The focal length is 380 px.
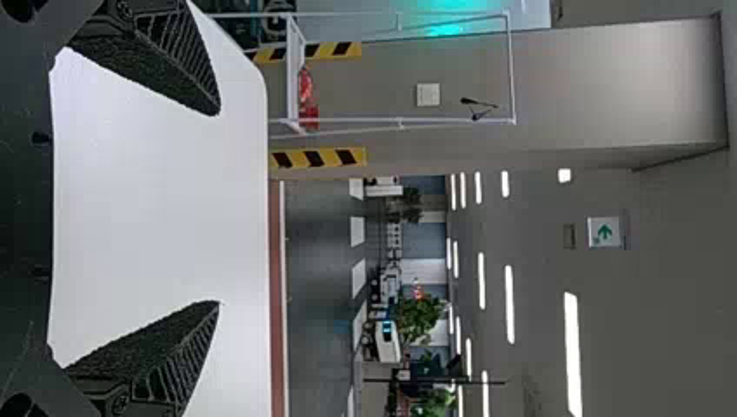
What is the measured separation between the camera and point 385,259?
36.961ft

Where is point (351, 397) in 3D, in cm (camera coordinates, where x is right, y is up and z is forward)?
(-27.3, -310.8, 612.0)

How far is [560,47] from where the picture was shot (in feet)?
6.703

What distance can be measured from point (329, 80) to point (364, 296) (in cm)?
642.0

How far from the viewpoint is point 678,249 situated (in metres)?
2.319

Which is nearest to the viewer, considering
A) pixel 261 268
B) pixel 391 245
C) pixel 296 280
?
pixel 261 268

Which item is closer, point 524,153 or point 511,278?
point 524,153

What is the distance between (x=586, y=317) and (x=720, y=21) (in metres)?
2.612

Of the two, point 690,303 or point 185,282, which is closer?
point 185,282

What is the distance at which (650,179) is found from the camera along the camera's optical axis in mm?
2547

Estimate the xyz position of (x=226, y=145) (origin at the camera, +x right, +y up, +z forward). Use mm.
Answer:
(-183, 80, 486)

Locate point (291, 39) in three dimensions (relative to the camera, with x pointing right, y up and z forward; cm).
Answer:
(-39.2, 85.1, 189.8)

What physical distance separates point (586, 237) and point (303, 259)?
275.4cm

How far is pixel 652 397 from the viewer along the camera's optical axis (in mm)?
2622

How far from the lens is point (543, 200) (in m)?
4.630

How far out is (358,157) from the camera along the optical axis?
2158mm

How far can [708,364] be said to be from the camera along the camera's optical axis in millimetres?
2129

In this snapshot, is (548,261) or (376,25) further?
(548,261)

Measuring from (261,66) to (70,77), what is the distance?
213.8 cm

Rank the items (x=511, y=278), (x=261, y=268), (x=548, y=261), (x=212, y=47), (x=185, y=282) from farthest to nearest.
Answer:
(x=511, y=278) > (x=548, y=261) > (x=261, y=268) > (x=212, y=47) > (x=185, y=282)

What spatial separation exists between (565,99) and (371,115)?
41.83 inches

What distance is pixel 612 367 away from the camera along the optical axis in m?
3.116

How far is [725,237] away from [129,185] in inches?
105.83
